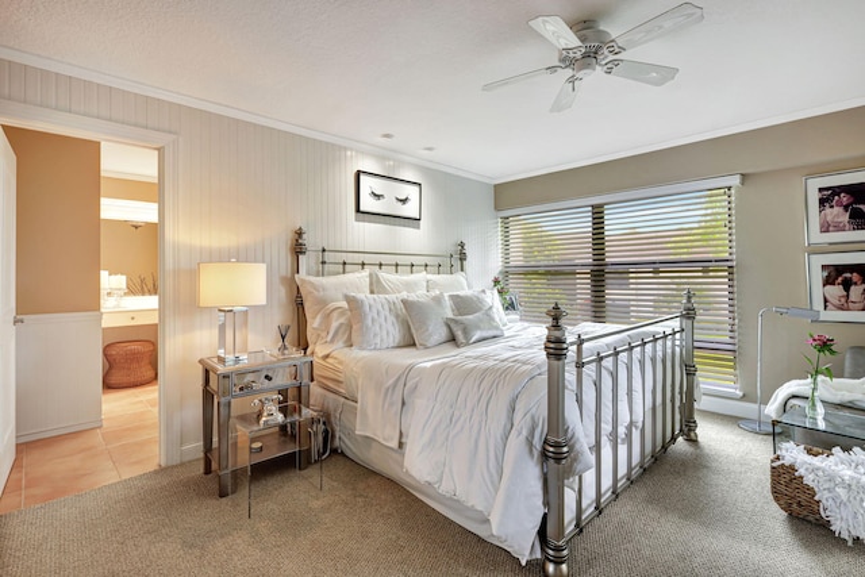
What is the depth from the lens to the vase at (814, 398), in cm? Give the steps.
Edge pixels: (819, 374), (819, 423)
Physical size across the line of sight ≈ 28.5 cm
Size in pixels = 423 - 374 = 49 px
Focal length ≈ 420 px
Distance from the camera = focal length × physical size / size in pixels = 420 × 28.5 / 49 = 244.3 cm
